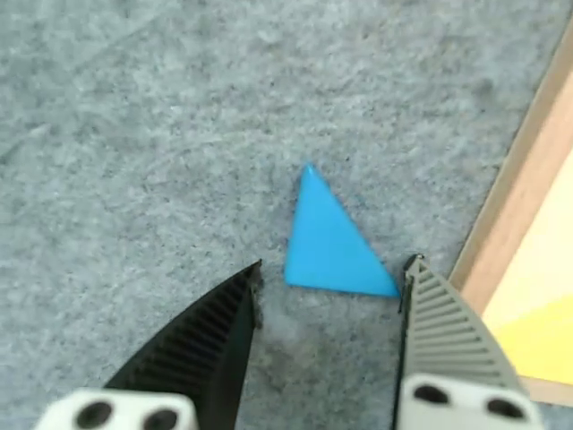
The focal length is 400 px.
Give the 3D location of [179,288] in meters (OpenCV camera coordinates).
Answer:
(-0.033, 0.022, 0.124)

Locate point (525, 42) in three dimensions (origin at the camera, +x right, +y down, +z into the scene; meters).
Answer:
(0.056, -0.040, 0.094)

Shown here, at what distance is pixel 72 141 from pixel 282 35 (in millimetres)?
61

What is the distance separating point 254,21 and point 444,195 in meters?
0.07

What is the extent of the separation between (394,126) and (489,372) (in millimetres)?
60

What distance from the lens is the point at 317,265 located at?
11.0 cm

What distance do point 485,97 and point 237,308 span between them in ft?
0.27

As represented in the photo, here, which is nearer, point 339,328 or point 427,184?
point 427,184

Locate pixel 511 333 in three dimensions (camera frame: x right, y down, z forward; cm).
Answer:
(6.9, 3.6, 12.4)

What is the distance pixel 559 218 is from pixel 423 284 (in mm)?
42

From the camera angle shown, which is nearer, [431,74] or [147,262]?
[431,74]

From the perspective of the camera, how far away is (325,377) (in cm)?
13.9

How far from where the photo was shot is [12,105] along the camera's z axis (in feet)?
0.34

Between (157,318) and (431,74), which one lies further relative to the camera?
(157,318)

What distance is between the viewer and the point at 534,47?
0.310 ft

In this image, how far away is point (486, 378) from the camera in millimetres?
77

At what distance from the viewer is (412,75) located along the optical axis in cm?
9.8

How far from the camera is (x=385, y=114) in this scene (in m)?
0.10

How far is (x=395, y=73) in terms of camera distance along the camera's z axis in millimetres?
98

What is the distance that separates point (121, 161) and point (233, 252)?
0.04 meters

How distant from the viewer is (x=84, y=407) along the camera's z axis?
7.1cm
